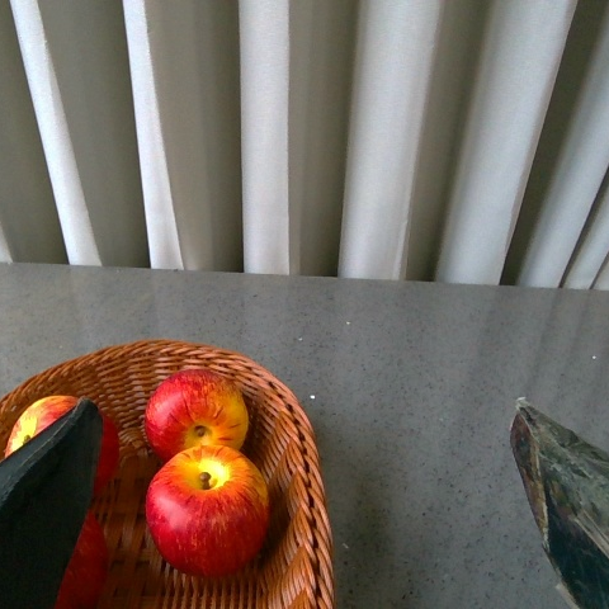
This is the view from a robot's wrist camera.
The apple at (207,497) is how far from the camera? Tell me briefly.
Approximately 11 inches.
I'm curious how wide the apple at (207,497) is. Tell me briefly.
I'd put it at 3 inches.
